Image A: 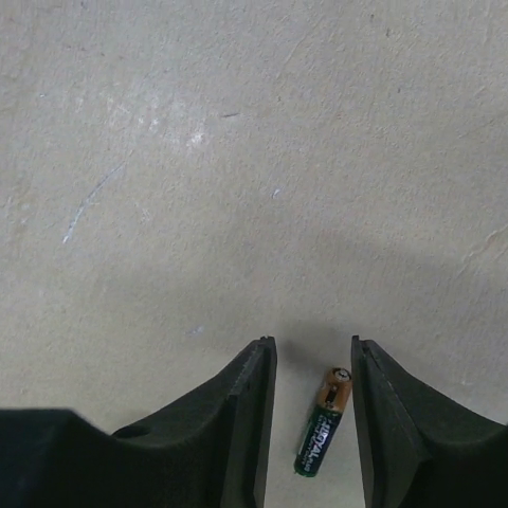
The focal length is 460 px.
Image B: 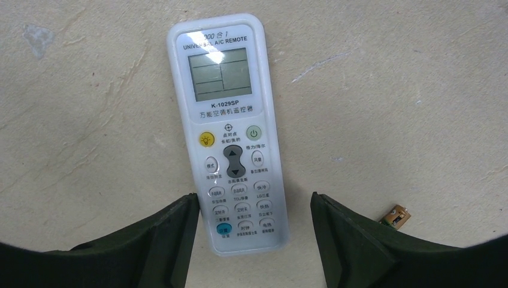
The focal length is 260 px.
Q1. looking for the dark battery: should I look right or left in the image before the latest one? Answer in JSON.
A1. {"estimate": "right"}

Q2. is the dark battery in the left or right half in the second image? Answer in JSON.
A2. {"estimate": "right"}

